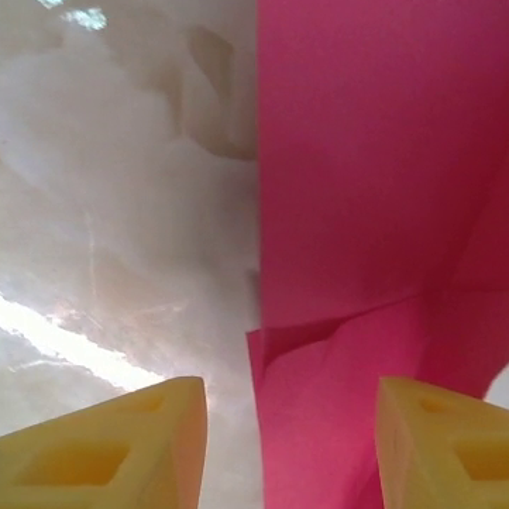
The paper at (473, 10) is on the left or the right of the end effector?
right
how far do I still have to push forward to be even with the paper
Measure in centimetres. Leave out the unit.
4.7
